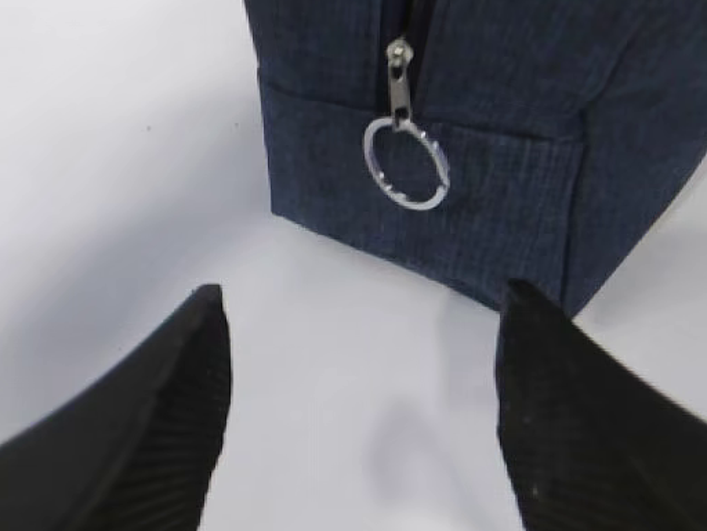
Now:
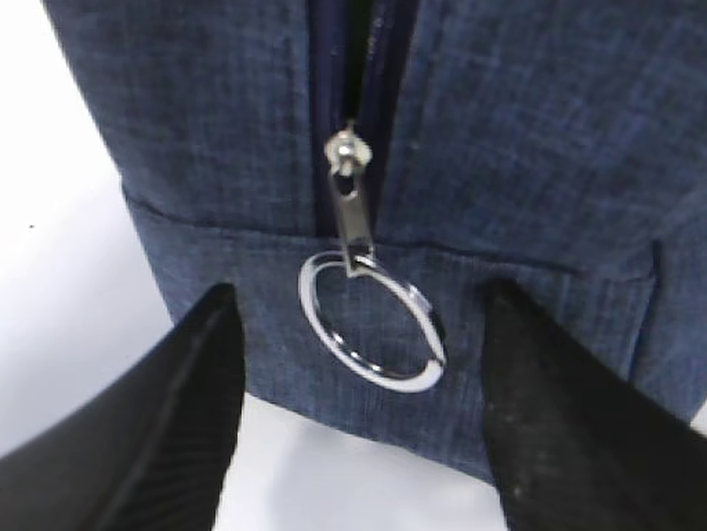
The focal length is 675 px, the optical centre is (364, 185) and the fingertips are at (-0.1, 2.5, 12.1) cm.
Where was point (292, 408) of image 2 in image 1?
[348, 243]
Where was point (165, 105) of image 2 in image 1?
[296, 20]
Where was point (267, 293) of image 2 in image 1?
[341, 149]
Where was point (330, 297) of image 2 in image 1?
[381, 151]
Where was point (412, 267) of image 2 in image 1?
[433, 134]
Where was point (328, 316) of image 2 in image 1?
[379, 167]
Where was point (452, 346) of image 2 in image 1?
[455, 191]
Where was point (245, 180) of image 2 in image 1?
[336, 70]
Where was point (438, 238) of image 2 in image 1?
[450, 115]
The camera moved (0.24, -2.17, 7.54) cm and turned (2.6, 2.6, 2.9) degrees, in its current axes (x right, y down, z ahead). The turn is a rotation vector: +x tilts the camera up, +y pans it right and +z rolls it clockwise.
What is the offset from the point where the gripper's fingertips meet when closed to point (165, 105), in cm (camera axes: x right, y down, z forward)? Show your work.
Match in image 1: (296, 20)
Lens distortion: small
Corrected for the turn = (296, 20) rotated by (-2.6, -2.6, -2.9) degrees = (258, 56)
Parallax in x = 258 - 165 = 93 px
Pixels from centre = 258 - 364 = -106 px
Depth = (focal length * move right - pixels from centre * move ahead) / parallax = (675 * 0.24 - (-106) * 7.54) / 93 = (162 - (-799.24)) / 93 = 961.24 / 93 = 10.3 cm
Right of the camera = (x - centre x) * depth / focal length = (165 - 364) * 10.3 / 675 = -3.0 cm
Down from the camera = (y - centre y) * depth / focal length = (105 - 185) * 10.3 / 675 = -1.2 cm
From the fingertips = (right, down, depth) - fingertips = (-3.0, -1.2, 10.3) - (-0.1, 2.5, 12.1) = (-2.9, -3.7, -1.8) cm
Between the fingers? no
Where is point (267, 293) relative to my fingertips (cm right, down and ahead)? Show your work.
Match in image 1: (341, 149)
Lens distortion: small
Corrected for the turn = (341, 149) rotated by (-2.6, -2.6, -2.9) degrees = (309, 182)
Parallax in y = 182 - 293 = -111 px
Pixels from centre = 182 - 185 = -3 px
Depth = (focal length * move down - pixels from centre * move ahead) / parallax = (675 * (-2.17) - (-3) * 7.54) / (-111) = (-1464.75 - (-22.62)) / (-111) = -1442.13 / (-111) = 13.0 cm
Right of the camera = (x - centre x) * depth / focal length = (267 - 364) * 13.0 / 675 = -1.9 cm
Down from the camera = (y - centre y) * depth / focal length = (293 - 185) * 13.0 / 675 = 2.1 cm
From the fingertips = (right, down, depth) - fingertips = (-1.9, 2.1, 13.0) - (-0.1, 2.5, 12.1) = (-1.8, -0.4, 0.9) cm
Between the fingers? maybe
